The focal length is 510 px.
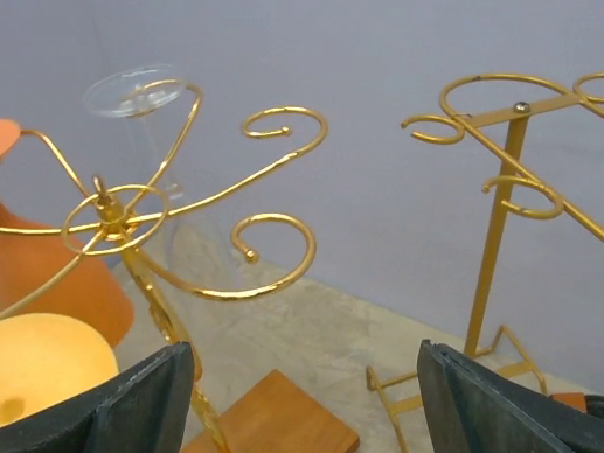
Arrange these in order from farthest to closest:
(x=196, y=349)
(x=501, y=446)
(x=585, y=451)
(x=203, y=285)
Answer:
(x=203, y=285) → (x=196, y=349) → (x=501, y=446) → (x=585, y=451)

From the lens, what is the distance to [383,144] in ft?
1.648

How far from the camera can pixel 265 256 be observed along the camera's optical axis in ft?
2.335

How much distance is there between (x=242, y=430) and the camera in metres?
0.494

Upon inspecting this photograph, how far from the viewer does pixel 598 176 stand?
0.399 meters

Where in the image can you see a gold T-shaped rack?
[509, 195]

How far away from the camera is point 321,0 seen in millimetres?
458

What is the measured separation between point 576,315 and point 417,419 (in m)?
0.185

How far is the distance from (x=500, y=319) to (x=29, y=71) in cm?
59.5

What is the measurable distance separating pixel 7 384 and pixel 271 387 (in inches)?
14.73

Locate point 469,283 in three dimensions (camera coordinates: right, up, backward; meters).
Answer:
(0.177, -0.060, -0.531)

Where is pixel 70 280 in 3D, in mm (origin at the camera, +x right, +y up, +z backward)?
(-161, -38, -353)

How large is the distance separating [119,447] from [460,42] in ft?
1.317

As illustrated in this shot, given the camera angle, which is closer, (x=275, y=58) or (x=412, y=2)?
(x=412, y=2)

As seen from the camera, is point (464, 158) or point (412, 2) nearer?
point (412, 2)

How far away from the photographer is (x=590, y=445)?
0.065 m

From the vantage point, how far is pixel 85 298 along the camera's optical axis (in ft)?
1.192

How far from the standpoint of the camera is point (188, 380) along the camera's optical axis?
14.2cm
